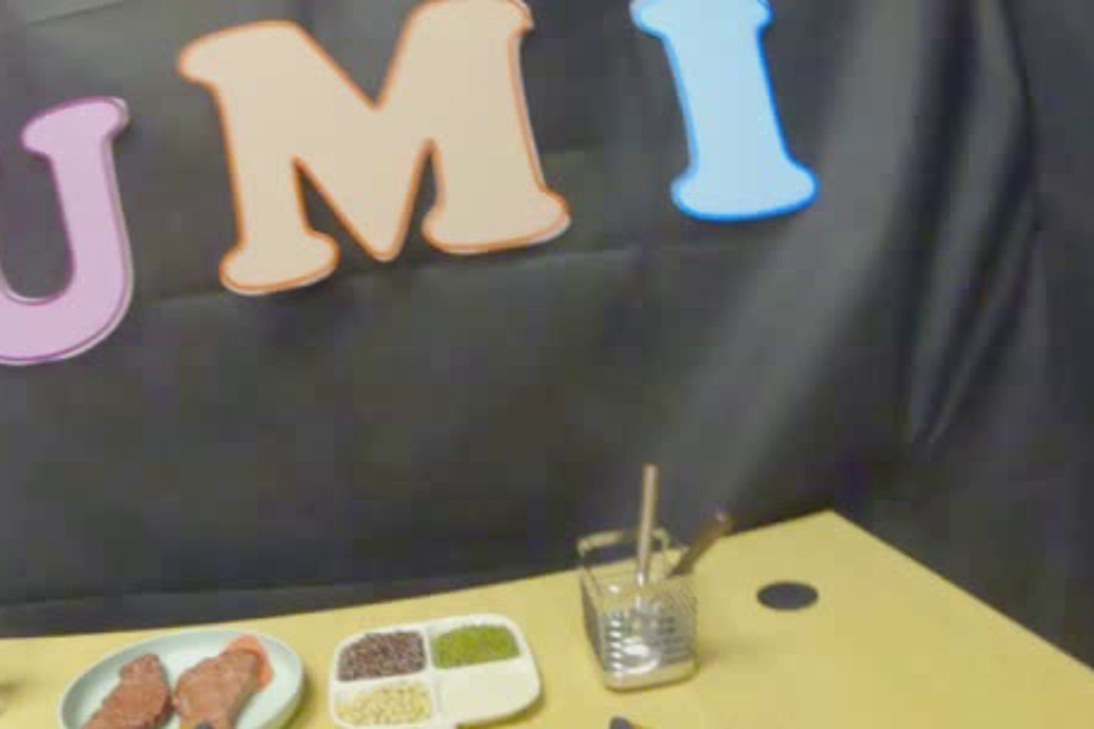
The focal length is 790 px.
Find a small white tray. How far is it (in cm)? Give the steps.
Position in the image: (491, 689)
Endpoints: (328, 699), (537, 668)
Size in pixels = √((537 - 328)² + (699 - 668)²) = 211 px
True size ≈ 16.1 cm
Distance = focal length · true size / size in pixels = 790 · 16.1 / 211 = 60.3 cm
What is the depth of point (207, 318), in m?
0.803
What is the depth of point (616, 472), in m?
0.872
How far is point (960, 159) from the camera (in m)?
0.736
